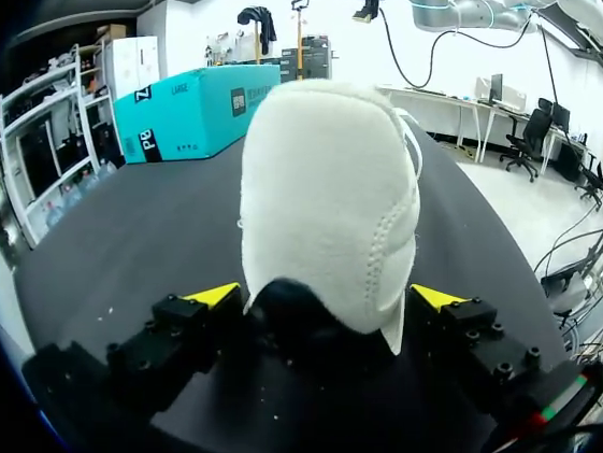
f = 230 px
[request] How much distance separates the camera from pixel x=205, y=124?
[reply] 32.2 cm
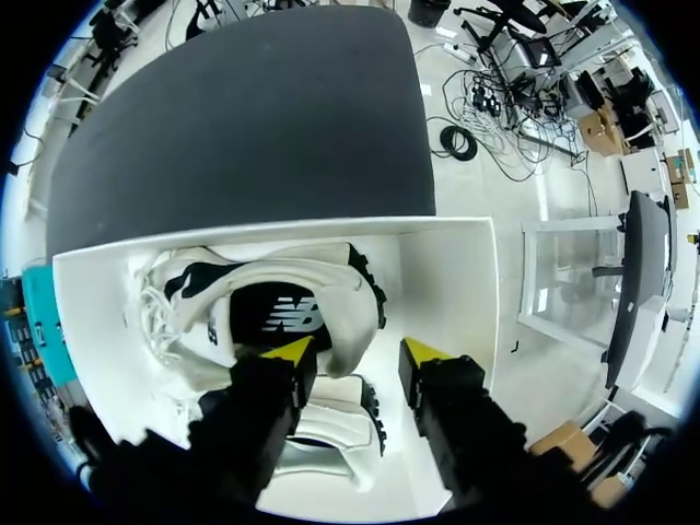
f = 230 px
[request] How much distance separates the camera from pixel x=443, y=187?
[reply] 99.8 cm
